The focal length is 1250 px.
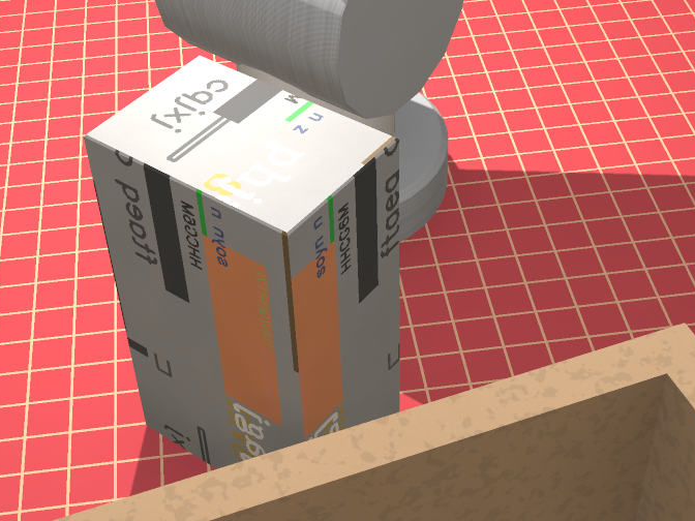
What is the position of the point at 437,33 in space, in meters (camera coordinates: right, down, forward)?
(0.046, -0.114, 0.629)

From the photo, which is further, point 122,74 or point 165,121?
point 122,74

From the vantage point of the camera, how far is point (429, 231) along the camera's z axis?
2.229ft

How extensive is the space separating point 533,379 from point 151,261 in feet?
0.733

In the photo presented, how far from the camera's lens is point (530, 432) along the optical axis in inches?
11.90

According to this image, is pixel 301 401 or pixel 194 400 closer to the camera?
pixel 301 401

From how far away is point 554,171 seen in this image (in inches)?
28.10

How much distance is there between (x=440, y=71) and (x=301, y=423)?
35.9cm

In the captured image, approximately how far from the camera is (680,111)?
75.2 cm

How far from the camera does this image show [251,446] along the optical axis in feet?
1.736

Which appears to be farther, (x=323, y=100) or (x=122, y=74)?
(x=122, y=74)

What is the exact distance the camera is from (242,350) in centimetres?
48.7

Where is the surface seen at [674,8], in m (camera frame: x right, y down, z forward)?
(0.218, -0.168, 0.835)

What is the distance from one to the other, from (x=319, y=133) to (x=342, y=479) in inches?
7.96

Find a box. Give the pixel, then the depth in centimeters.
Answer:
[251,262], 44.7 centimeters

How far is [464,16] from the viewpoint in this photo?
0.837 m

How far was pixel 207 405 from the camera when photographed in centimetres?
53.3

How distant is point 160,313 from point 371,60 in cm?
16.4
